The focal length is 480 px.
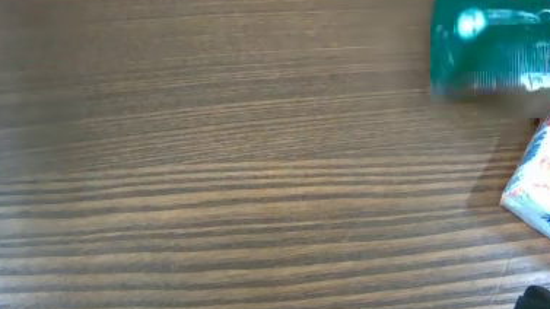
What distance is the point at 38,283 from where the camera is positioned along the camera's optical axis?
0.668 feet

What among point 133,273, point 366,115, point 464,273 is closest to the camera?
point 133,273

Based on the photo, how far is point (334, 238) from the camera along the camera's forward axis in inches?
9.11

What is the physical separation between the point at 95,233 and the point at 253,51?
0.442ft

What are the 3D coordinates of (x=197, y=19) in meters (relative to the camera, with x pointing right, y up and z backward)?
(-0.047, 0.082, -0.285)

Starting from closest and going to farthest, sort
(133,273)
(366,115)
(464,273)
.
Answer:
(133,273) → (464,273) → (366,115)

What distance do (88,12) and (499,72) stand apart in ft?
0.792

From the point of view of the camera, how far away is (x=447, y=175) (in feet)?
0.841

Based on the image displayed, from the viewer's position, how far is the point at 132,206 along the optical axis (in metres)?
0.225

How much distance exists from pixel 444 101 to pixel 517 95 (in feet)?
0.164

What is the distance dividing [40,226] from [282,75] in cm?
14.9

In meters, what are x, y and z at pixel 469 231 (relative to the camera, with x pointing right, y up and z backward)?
(0.099, -0.039, -0.243)

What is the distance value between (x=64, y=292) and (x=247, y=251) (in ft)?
0.267

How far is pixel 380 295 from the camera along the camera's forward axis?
0.725ft

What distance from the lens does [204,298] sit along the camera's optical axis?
8.28 inches

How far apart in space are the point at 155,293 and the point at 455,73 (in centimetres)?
20.3

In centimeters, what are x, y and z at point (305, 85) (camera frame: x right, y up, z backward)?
(1.7, 4.0, -27.3)

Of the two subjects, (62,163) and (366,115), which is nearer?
(62,163)

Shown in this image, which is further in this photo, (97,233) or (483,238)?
(483,238)

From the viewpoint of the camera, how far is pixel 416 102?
277mm

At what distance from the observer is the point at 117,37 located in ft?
0.888

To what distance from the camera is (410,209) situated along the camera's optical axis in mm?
244
